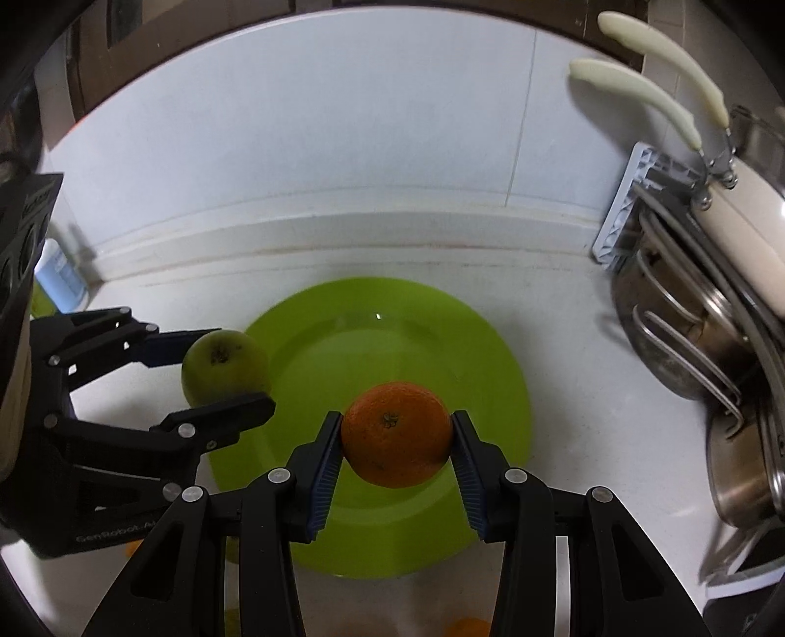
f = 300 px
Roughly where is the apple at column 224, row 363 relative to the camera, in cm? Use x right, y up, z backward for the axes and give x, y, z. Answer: -8.0, -1.3, -12.4
